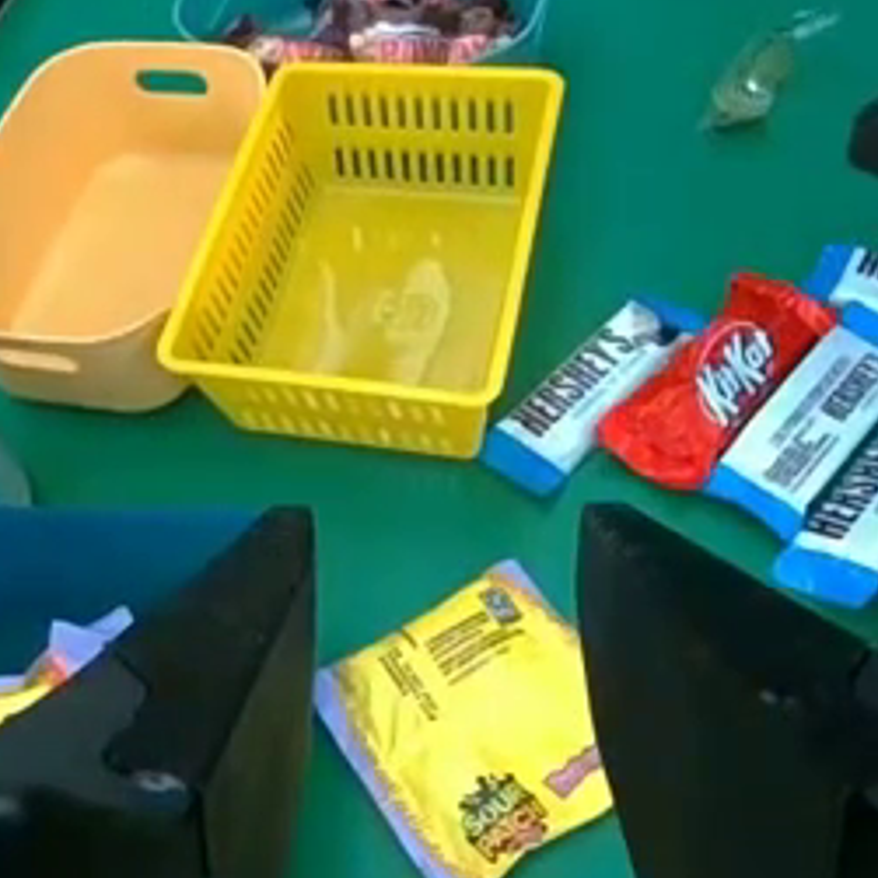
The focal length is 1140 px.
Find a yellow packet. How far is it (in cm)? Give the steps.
Location: (449, 704)
Opposite edges: (413, 622), (551, 837)
Size in pixels = sqrt((551 - 413)**2 + (837 - 622)**2) = 255 px
True size ~ 7.1 cm
Distance = focal length * true size / size in pixels = 1140 * 7.1 / 255 = 31.7 cm
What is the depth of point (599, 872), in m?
0.31
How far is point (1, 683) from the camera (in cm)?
32.6
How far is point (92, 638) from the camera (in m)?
0.33
